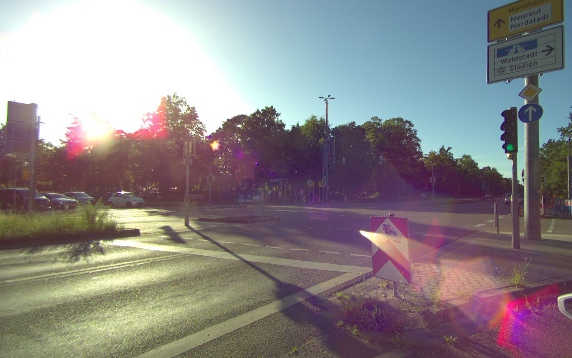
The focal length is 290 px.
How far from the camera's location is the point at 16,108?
2059 centimetres

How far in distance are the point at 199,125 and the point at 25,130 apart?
35.2 meters

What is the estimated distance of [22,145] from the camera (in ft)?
67.3

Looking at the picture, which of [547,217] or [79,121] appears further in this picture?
[79,121]

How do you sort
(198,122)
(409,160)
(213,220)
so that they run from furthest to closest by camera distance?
(409,160) > (198,122) > (213,220)

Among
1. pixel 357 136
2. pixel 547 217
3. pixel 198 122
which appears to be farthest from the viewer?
pixel 357 136

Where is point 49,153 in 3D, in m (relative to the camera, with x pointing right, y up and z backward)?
(-61.89, 6.91, -75.96)

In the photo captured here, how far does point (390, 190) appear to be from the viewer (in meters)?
71.6

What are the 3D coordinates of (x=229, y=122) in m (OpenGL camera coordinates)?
(-13.25, 12.74, -66.11)

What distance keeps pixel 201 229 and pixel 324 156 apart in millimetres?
33468

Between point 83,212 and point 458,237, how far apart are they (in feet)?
36.7

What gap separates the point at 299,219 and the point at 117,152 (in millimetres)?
68724

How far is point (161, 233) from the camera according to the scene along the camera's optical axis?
8.84m

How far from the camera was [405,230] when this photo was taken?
10075 mm

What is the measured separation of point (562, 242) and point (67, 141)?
303ft

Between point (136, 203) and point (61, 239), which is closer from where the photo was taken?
point (61, 239)

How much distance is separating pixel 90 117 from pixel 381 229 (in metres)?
79.1

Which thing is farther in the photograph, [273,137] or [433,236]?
[273,137]

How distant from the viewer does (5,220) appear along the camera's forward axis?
24.8ft

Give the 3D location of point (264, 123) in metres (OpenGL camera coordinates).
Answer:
(-5.32, 12.30, -65.22)

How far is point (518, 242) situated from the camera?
7.90 meters

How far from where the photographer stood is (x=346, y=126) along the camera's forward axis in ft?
212

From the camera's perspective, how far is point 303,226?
10.9m
